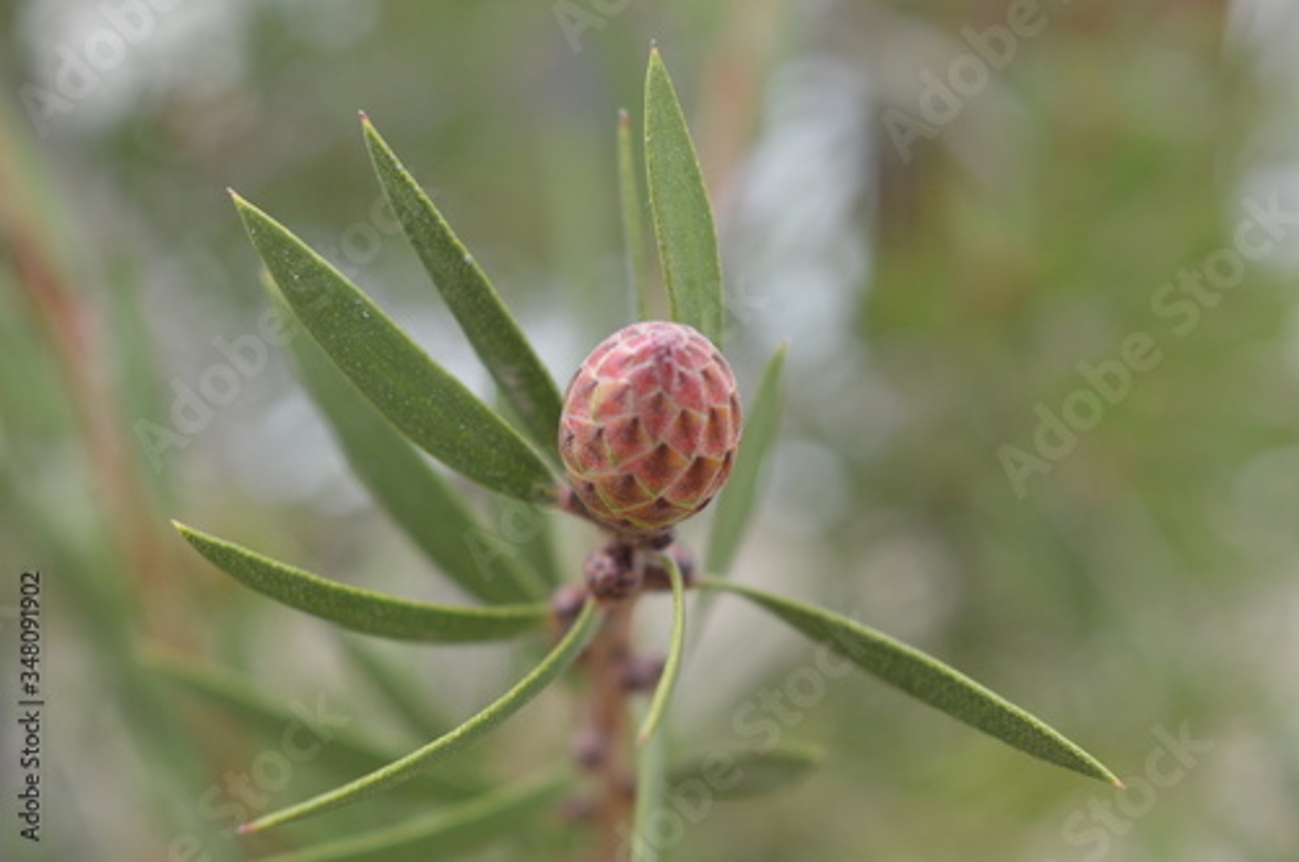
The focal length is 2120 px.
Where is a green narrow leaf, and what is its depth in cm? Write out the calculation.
Position in the image: (928, 678)
Edges: (705, 580), (1121, 782)
Size in pixels = √((1121 - 705)² + (782 - 580)²) = 462 px
Physical size ≈ 3.8 cm
Distance = focal length × physical size / size in pixels = 2120 × 3.8 / 462 = 17.4 cm
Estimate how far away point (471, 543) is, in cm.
21.3
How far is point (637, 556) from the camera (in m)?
0.19
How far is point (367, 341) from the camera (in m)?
0.17
